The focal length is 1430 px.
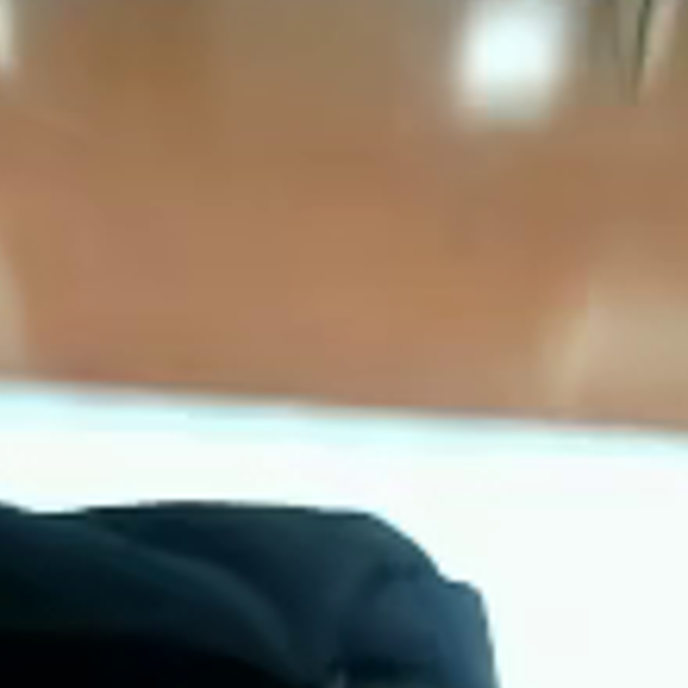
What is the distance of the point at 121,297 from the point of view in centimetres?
93.6

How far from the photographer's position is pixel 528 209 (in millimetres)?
1009

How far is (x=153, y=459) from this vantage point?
33.42 inches

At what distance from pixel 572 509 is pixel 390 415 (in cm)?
12.4

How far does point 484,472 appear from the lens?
851mm

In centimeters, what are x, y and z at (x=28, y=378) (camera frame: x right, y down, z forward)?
(-19.6, 2.1, 88.5)

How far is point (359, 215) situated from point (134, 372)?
0.207 metres

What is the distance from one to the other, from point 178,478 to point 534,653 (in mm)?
230

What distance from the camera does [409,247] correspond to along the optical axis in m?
0.977

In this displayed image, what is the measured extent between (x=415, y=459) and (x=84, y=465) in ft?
0.646

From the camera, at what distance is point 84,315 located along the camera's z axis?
3.025 ft

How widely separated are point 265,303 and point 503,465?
19.5 cm

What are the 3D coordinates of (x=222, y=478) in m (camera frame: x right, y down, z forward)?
(-0.072, 0.080, 0.842)

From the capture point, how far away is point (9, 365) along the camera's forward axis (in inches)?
35.03

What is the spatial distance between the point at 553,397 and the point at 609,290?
0.105m

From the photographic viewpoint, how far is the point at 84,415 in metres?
0.867

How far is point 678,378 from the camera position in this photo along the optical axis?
2.964 feet

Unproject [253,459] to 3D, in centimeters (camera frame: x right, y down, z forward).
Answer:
(-5.4, 6.9, 85.2)
